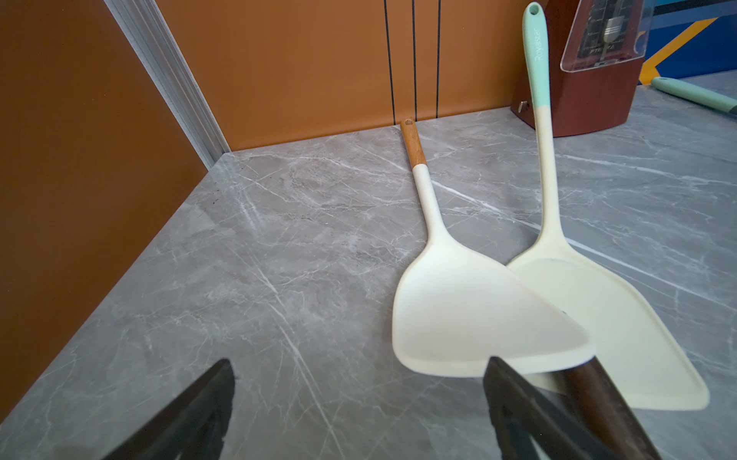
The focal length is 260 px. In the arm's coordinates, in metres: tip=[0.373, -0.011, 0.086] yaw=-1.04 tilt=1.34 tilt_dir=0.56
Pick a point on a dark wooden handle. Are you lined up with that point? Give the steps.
Dark wooden handle: pixel (607, 416)
Spot straight below the gripper: (381, 430)
Gap right in the picture ≈ 0.104 m
Gap up in the picture ≈ -0.004 m
Picture right, in the arm's axes = (cos(yaw), sin(yaw)) = (cos(-1.04), sin(-1.04)) = (0.506, -0.862)
Picture up, in the arm's axes = (-sin(yaw), cos(yaw)) = (0.862, 0.506)
Move = gap right × picture right + gap up × picture up = 0.104 × (0.506, -0.862) + (-0.004) × (0.862, 0.506) = (0.049, -0.092) m
New position = tip + move = (0.373, -0.011) + (0.049, -0.092) = (0.422, -0.103) m
Length of the move = √(0.049² + (-0.092)²) = 0.104 m
Lined up (within 0.02 m)? 0.104 ≥ 0.02, so no
